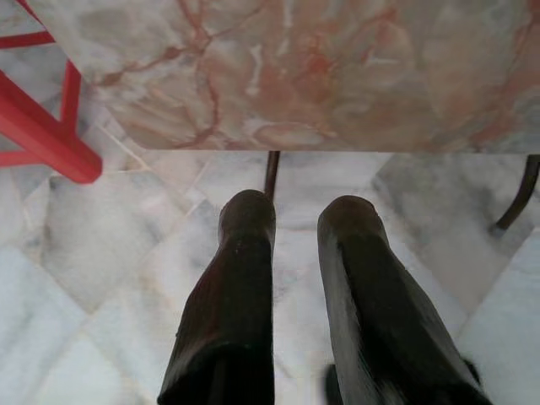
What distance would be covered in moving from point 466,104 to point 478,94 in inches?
0.73

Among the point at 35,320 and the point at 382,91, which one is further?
the point at 35,320

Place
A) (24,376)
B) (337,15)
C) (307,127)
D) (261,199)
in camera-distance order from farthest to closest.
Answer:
1. (24,376)
2. (307,127)
3. (337,15)
4. (261,199)

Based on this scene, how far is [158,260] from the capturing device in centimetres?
70.6

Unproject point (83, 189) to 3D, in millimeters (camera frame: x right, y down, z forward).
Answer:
(-439, -22, 770)

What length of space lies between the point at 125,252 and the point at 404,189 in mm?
612

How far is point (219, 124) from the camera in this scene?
1.478 ft

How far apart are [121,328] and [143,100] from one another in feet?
1.577

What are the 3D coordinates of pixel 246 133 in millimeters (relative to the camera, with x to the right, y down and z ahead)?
(-38, -90, 468)

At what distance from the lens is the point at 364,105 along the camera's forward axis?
1.327 ft

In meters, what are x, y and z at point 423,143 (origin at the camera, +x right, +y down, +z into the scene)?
(0.209, -0.077, 0.471)

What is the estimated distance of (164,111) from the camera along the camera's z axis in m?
0.431

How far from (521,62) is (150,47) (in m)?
0.370

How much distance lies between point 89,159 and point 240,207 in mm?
770

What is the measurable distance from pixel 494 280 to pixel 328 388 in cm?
38.1

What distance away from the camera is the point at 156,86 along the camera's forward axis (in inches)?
15.25

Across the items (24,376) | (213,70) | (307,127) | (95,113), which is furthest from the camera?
(95,113)

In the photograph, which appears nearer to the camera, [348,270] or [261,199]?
[348,270]

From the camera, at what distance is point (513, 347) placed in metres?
0.610

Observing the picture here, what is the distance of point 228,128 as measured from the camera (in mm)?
458

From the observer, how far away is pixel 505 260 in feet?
2.171

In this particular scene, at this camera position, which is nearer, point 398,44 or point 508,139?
point 398,44

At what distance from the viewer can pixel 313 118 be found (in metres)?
0.431
